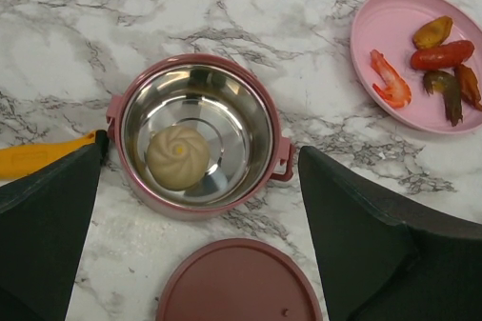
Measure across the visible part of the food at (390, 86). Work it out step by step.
Physical size ~ 6.2 cm
Endpoints: (372, 64), (406, 105)
Apparent size = sqrt((406 - 372)**2 + (105 - 64)**2) = 53 px
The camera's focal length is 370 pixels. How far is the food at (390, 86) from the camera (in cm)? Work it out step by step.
Distance from the camera = focal length * physical size / apparent size = 370 * 6.2 / 53 = 43.3 cm
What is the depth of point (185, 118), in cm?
38.8
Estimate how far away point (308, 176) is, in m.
0.135
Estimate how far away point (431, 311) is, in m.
0.063
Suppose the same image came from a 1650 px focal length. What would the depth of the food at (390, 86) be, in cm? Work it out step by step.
Distance from the camera = focal length * physical size / apparent size = 1650 * 6.2 / 53 = 193.0 cm
